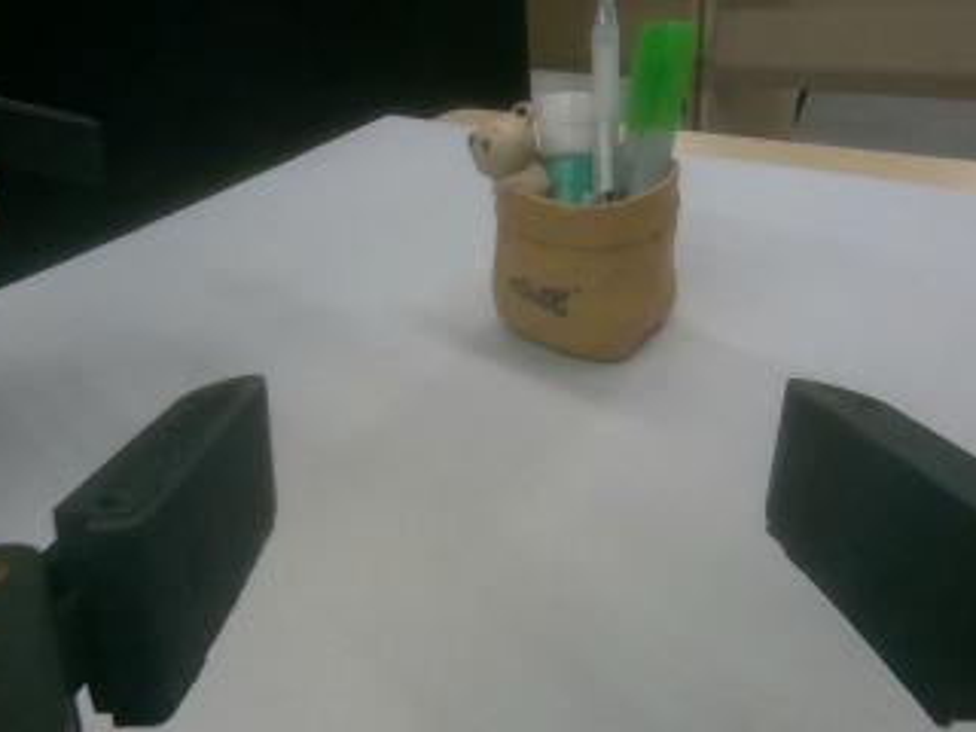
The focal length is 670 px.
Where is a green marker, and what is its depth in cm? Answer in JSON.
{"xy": [669, 38], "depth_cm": 25.5}
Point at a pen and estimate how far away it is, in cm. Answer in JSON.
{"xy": [602, 80], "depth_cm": 27.8}
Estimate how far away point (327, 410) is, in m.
0.31
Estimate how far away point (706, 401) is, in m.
0.27
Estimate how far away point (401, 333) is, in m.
0.35
